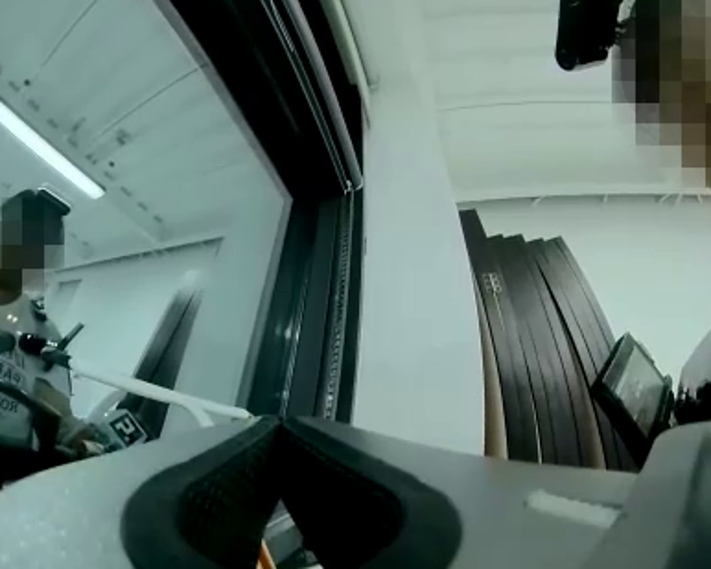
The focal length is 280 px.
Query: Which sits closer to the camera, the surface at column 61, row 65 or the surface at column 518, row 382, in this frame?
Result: surface at column 518, row 382
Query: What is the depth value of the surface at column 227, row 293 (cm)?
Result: 66.8
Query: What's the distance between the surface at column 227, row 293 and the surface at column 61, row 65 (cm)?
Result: 210.9
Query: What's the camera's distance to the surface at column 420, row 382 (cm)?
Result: 51.5
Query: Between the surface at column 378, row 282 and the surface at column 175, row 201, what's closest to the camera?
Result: surface at column 378, row 282
